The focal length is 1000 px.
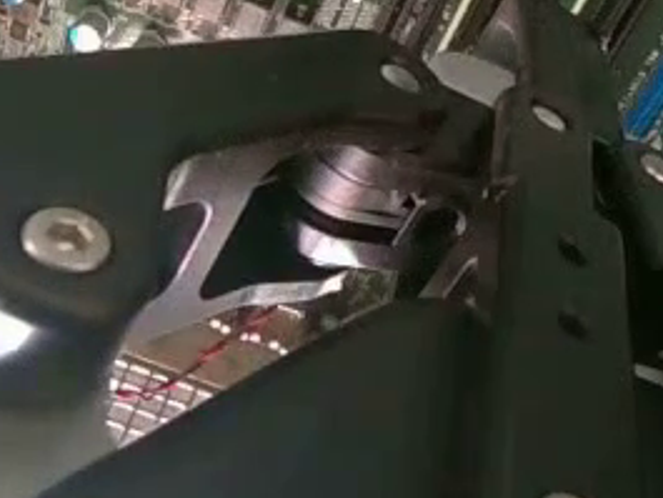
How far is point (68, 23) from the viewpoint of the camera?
0.260 meters

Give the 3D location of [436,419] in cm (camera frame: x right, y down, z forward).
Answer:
(0.9, 1.3, 8.1)

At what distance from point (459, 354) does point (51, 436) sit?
0.033 metres

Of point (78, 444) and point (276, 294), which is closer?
point (78, 444)

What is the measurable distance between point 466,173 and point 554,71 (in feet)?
0.084

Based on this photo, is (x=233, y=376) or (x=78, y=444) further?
(x=233, y=376)

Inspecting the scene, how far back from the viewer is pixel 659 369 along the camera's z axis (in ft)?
0.329

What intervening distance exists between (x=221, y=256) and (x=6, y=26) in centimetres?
18.1

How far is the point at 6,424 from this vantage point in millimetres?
78

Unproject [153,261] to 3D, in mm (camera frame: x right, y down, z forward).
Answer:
(-14, 1, 80)

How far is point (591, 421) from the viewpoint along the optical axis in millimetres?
76

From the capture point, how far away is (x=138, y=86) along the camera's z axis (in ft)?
0.316

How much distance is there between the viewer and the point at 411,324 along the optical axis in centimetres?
8.9

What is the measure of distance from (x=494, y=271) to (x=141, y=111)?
0.035 meters

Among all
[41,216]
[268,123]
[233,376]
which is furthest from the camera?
[233,376]

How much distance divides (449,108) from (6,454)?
0.223ft

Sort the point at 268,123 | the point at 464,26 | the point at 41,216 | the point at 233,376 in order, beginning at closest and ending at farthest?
the point at 41,216 → the point at 268,123 → the point at 464,26 → the point at 233,376

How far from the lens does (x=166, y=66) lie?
100mm

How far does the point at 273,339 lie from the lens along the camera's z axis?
0.304m

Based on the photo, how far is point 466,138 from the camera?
0.123m

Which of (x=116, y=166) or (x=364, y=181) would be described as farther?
(x=364, y=181)

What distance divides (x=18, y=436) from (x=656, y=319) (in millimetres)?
65

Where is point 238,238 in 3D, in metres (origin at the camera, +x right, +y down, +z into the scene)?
(-0.010, -0.001, 0.112)
